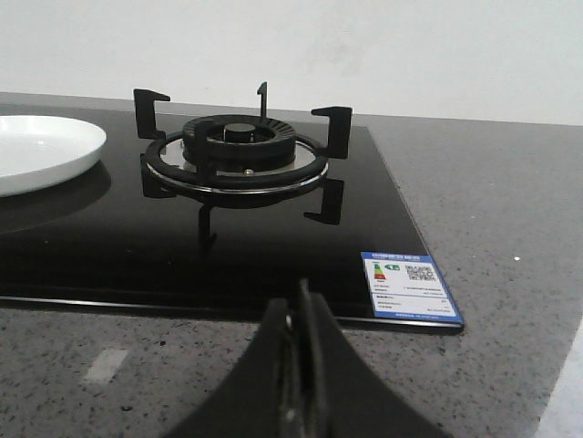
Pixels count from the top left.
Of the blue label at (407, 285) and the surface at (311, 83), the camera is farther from the surface at (311, 83).
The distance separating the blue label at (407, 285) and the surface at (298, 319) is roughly 7.1 inches.
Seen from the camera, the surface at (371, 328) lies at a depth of 9.3 inches.
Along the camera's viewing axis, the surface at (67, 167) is 14.1 inches out.
